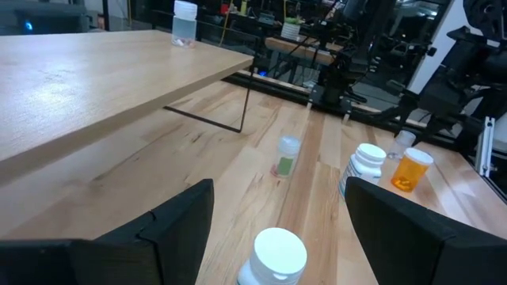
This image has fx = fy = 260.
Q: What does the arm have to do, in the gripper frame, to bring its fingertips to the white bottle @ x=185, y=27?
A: 116 mm to the left / 92 mm up / 319 mm forward
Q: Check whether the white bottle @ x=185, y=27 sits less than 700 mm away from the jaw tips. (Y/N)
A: Y
